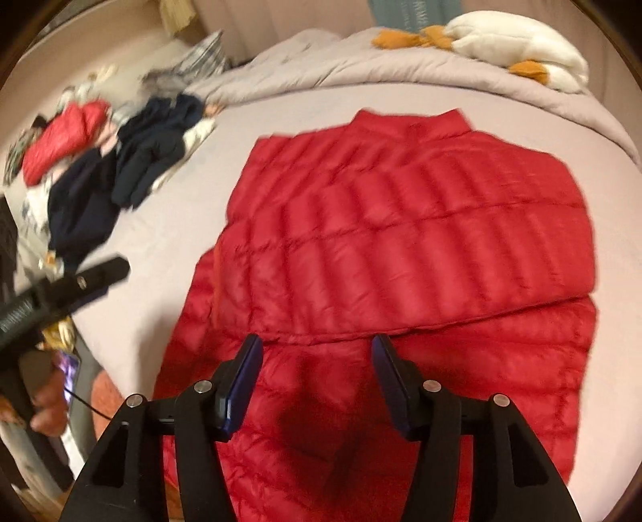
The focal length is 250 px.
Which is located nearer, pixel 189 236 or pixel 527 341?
pixel 527 341

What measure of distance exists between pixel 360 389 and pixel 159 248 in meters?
0.38

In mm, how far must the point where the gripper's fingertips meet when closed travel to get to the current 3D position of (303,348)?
49

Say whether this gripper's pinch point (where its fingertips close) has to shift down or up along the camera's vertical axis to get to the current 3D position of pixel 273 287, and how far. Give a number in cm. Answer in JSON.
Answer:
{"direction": "up", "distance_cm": 2.9}

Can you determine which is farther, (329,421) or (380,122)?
(380,122)

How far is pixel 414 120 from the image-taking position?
0.30 m

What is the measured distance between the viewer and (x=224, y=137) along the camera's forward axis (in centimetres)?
53.0

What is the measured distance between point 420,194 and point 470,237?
5.7 centimetres

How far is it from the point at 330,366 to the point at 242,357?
0.275ft

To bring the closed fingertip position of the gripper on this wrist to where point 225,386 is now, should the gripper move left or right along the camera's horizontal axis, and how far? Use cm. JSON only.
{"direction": "left", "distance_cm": 3.3}

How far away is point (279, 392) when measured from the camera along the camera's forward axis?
16.0 centimetres

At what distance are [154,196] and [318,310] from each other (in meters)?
0.55

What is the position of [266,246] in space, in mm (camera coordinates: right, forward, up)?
(-46, 213, 27)

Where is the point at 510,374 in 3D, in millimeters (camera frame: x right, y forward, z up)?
(133, 125, -68)

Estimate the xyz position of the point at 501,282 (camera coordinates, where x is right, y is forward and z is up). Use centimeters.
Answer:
(12.0, 13.2, -0.3)

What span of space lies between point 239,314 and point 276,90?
0.73 meters

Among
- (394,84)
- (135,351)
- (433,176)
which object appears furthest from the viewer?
(394,84)

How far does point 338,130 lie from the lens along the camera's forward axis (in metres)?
0.33

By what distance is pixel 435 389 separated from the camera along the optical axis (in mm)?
70

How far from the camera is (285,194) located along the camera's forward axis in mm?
254

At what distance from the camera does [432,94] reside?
1.338 ft

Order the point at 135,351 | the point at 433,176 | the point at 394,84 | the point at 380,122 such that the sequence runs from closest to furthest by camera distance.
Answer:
the point at 433,176 < the point at 135,351 < the point at 380,122 < the point at 394,84

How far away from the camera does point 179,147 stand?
51.0 centimetres

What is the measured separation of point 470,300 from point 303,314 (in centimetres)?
11.4

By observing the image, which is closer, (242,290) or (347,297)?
(347,297)

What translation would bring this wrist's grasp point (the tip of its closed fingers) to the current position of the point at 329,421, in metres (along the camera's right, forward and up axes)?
(0.005, 0.011, -0.055)

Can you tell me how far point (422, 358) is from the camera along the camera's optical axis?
5.86 inches
